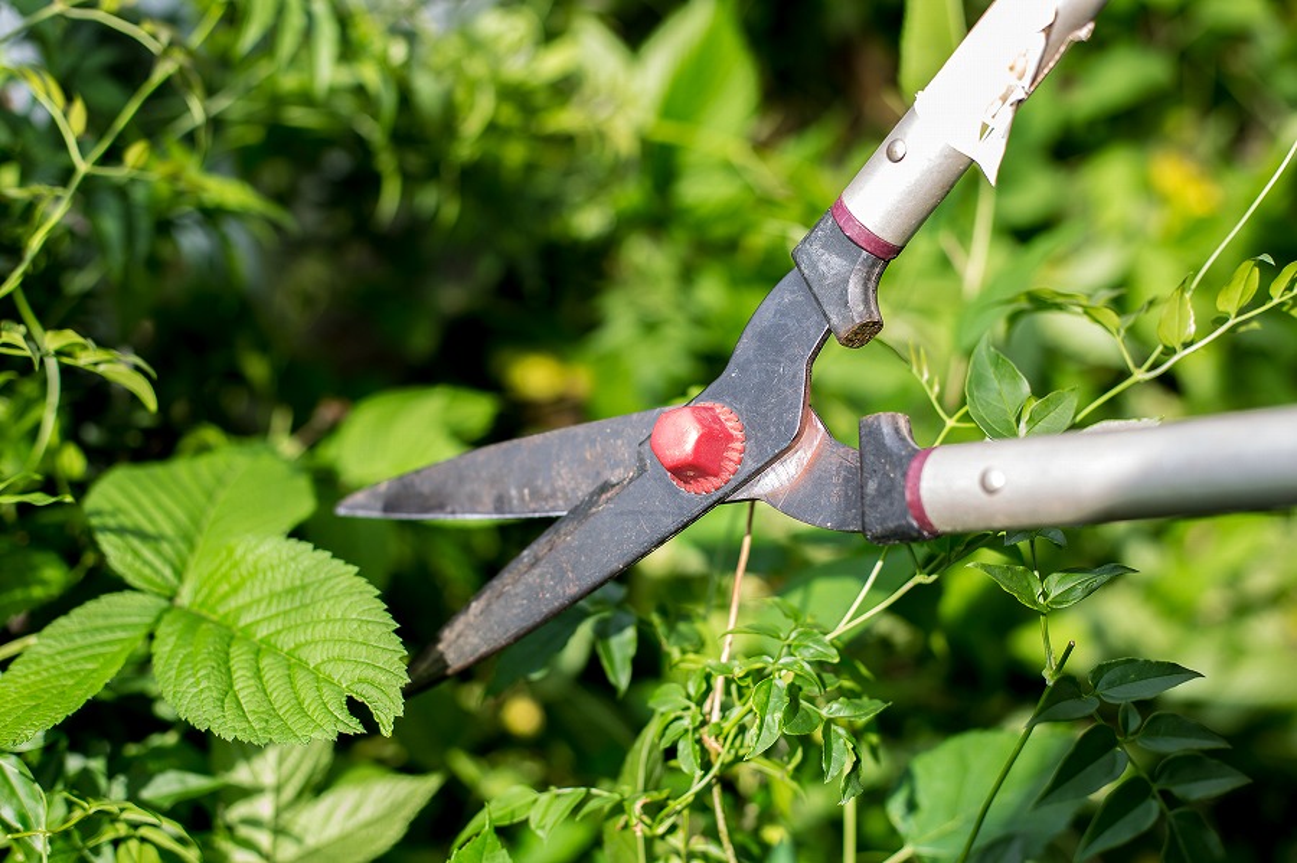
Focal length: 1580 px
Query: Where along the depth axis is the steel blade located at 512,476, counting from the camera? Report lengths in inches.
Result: 25.1 inches
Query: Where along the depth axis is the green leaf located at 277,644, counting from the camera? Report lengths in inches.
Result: 23.9 inches
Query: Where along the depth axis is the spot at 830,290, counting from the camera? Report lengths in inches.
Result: 23.0 inches
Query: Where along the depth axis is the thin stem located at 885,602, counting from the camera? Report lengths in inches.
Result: 23.6 inches
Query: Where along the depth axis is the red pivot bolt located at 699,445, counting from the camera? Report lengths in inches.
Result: 22.7 inches
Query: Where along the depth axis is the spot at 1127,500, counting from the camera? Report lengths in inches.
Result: 19.4 inches
